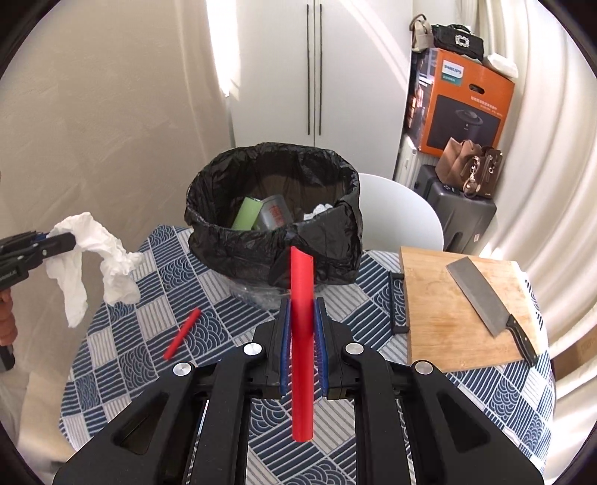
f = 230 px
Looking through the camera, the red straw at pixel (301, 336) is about 114 millimeters away.
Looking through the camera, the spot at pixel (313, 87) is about 995 millimeters away.
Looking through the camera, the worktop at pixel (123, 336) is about 314 millimeters away.
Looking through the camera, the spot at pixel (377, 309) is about 360 millimeters away.
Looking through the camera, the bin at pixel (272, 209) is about 390 millimeters away.
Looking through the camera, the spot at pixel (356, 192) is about 253 millimeters away.
